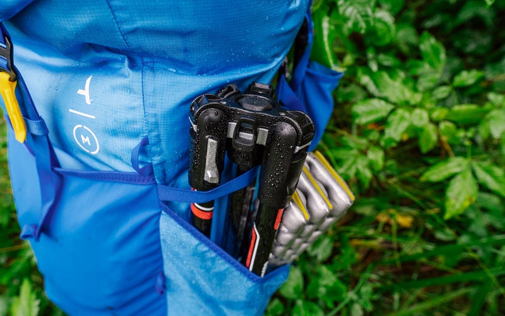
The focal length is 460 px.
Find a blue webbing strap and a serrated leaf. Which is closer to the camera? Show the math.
Blue webbing strap: pixel (207, 194), depth: about 61.9 cm
Serrated leaf: pixel (445, 169), depth: about 85.8 cm
Depths: 61.9 < 85.8
Closer to the camera: blue webbing strap
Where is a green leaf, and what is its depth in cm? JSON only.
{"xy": [323, 40], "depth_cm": 75.8}
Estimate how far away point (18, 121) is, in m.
0.64
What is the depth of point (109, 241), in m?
0.70
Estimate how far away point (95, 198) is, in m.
0.69
